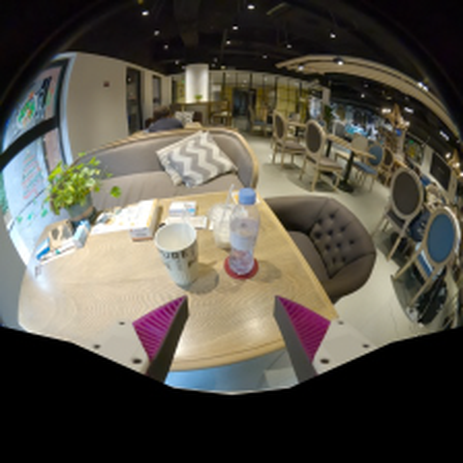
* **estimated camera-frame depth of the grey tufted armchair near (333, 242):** 31 in
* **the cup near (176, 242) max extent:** 5 in
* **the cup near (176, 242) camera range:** 16 in
